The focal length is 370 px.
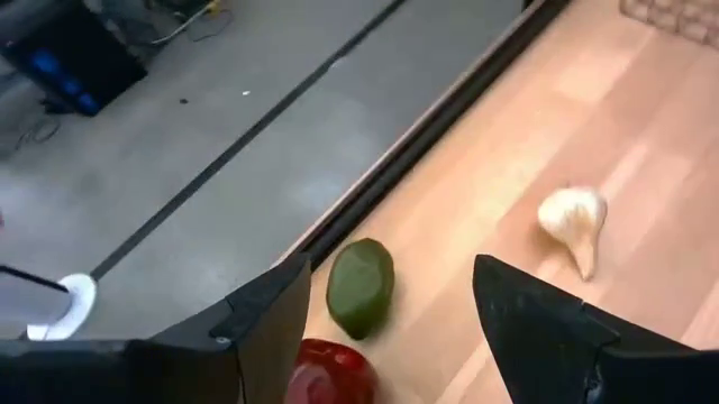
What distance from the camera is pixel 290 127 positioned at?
5.487 ft

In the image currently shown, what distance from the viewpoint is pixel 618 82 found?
1.144 feet

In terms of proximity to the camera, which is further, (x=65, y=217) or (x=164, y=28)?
(x=164, y=28)

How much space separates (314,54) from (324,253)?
177.3 centimetres

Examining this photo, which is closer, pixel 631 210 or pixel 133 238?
pixel 631 210

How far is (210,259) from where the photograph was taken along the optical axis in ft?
4.669

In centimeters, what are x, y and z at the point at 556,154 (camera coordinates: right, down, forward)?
(17.5, -4.7, 32.7)

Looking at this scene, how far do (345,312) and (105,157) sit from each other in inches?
84.79

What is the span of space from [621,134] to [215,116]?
6.065 ft

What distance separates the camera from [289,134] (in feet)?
5.425

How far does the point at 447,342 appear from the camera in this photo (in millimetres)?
273

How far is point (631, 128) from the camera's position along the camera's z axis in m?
0.321

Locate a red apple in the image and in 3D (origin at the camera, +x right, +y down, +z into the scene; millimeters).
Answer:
[331,376], at (-19, 105, 223)

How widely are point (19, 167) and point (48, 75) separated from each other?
2.050 feet

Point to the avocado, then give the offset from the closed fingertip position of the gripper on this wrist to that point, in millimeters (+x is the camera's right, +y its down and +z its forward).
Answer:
(361, 285), offset (-11, 39, 156)

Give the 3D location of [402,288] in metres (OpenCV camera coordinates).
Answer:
(0.033, 0.069, 0.302)

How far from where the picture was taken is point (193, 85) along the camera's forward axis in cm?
202.6

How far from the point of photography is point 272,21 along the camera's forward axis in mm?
2158
